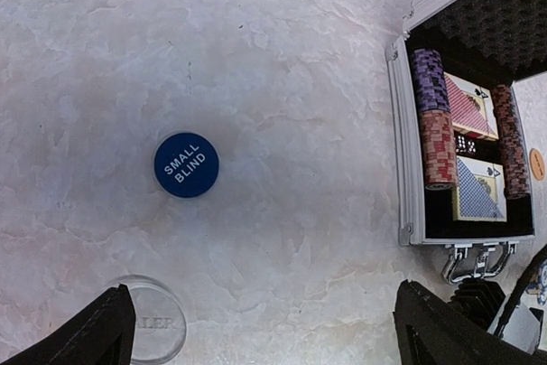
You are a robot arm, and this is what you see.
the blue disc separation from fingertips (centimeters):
15.2
